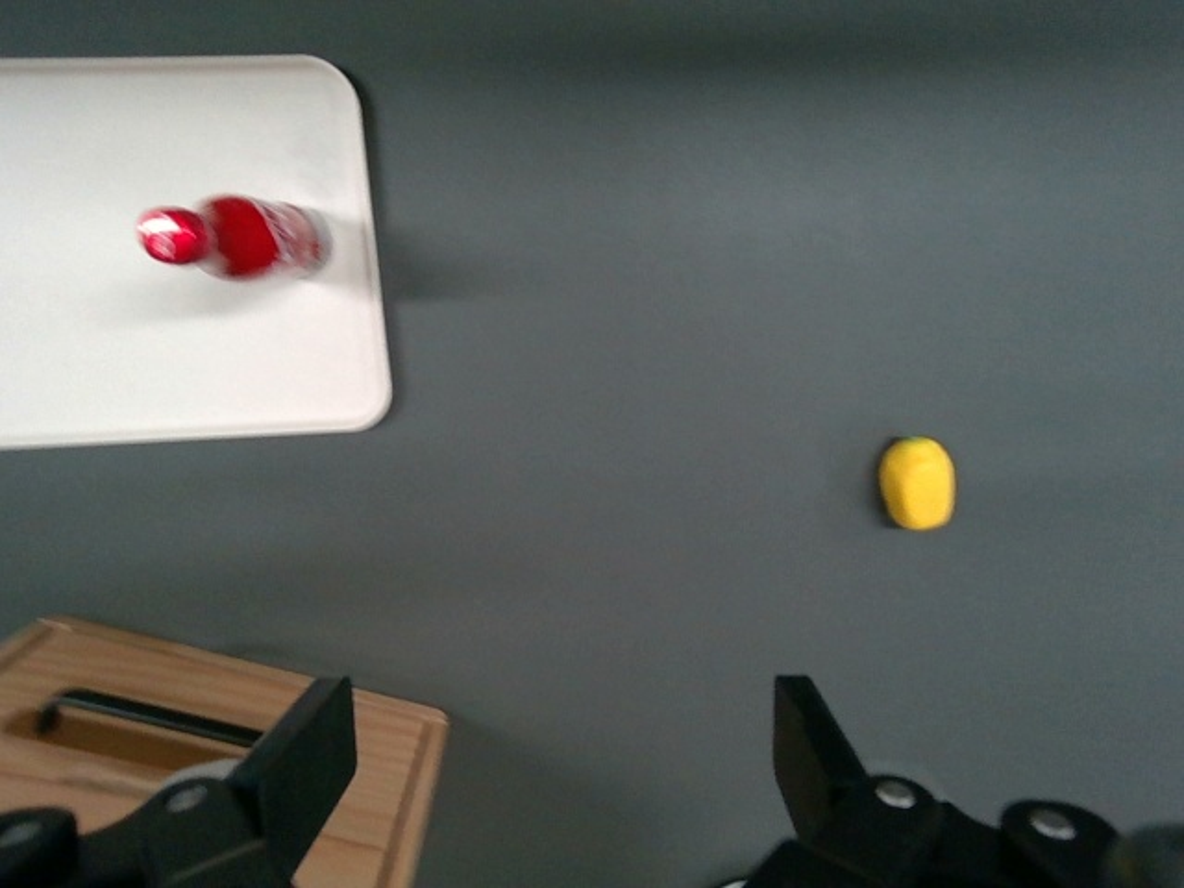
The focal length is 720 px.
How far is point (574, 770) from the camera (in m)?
0.665
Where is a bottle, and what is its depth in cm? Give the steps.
Location: (241, 239)
Edges: (233, 197), (233, 278)
Size in the image = 278 - 197 = 81 px
True size ≈ 4.5 cm
Distance from the camera = focal length * true size / size in the image = 720 * 4.5 / 81 = 40.0 cm
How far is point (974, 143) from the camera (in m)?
0.549
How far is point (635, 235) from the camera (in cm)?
54.5
